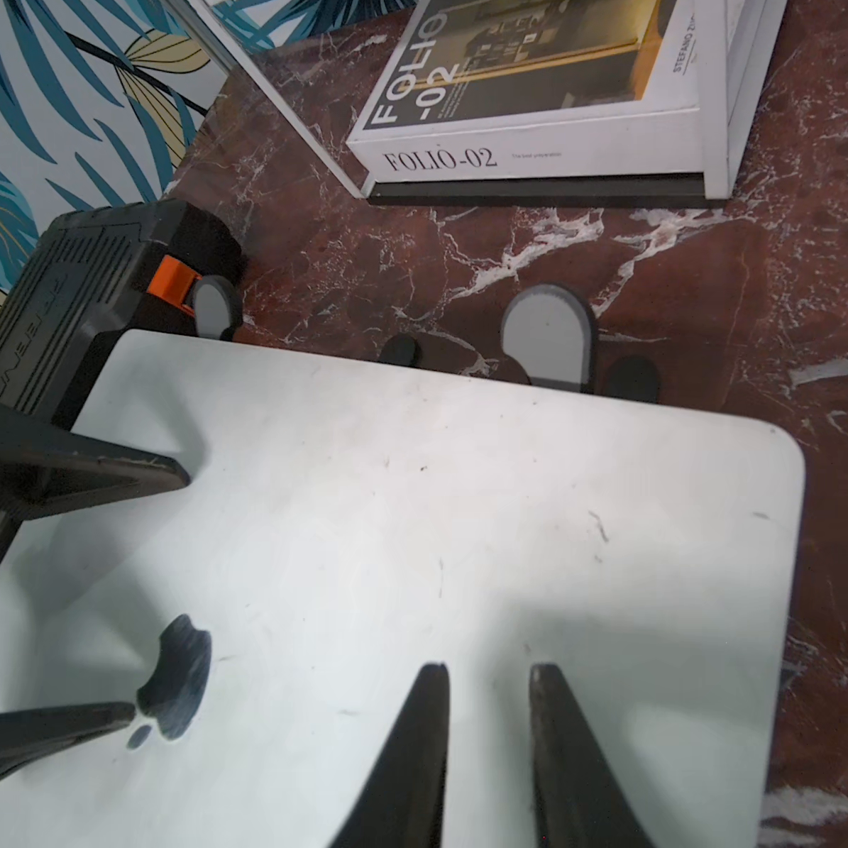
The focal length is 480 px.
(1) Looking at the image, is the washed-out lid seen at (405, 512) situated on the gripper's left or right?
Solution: left
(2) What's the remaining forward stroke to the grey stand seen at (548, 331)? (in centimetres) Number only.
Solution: 7.5
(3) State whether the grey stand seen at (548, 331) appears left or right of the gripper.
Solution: right
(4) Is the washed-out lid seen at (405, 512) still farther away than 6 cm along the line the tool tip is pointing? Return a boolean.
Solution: False
